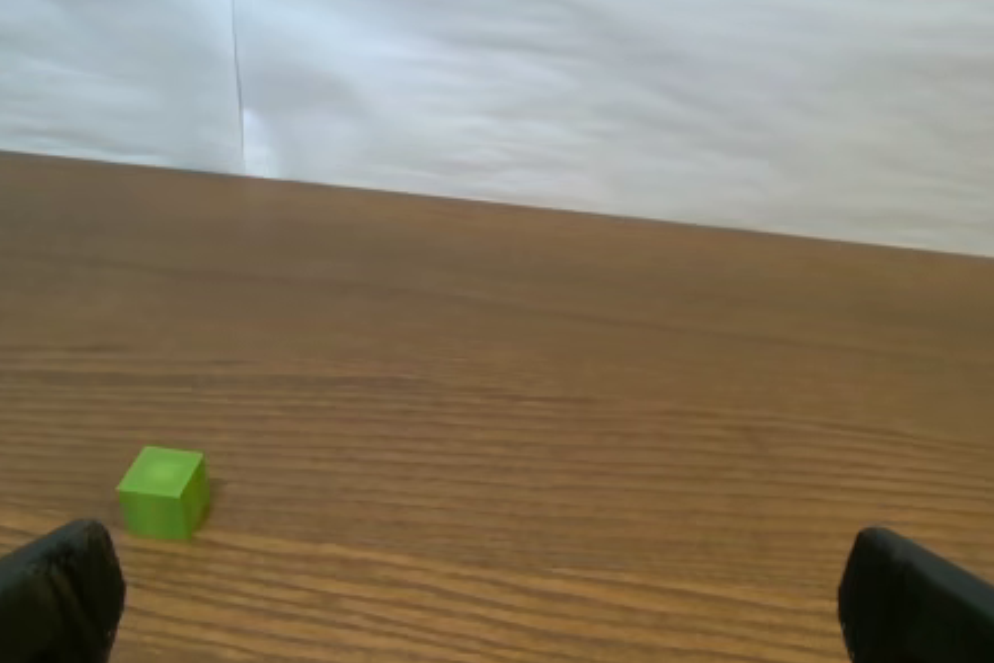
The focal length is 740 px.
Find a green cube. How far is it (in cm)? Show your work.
Pixel: (165, 490)
Opposite edges: (118, 492), (208, 492)
Size in the image = 208 − 118 = 90 px
Actual size ≈ 3.5 cm
Distance = focal length × actual size ÷ size in the image = 740 × 3.5 ÷ 90 = 28.8 cm
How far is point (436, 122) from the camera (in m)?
0.593
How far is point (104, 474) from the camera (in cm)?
33.1
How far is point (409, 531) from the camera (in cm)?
32.0
